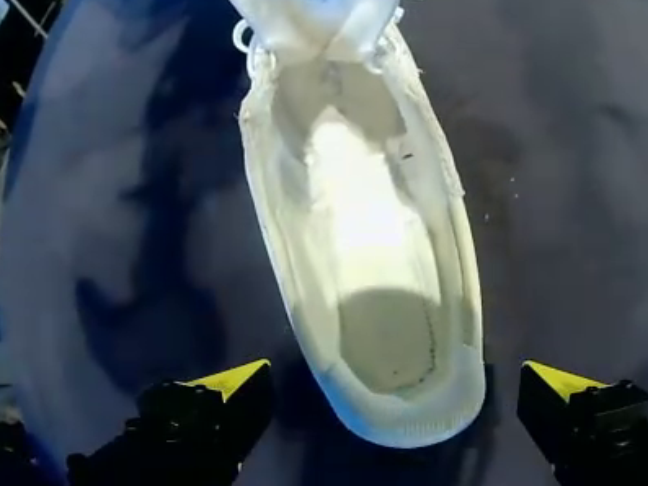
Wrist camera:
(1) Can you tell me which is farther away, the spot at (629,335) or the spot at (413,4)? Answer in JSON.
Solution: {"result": "spot at (413,4)"}
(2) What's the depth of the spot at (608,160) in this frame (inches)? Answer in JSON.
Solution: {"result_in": 7.4}
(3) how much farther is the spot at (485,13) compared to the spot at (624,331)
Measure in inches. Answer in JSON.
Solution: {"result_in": 2.4}
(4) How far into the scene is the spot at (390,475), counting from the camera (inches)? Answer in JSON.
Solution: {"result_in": 7.0}
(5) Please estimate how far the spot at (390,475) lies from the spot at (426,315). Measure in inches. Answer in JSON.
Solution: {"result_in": 4.3}
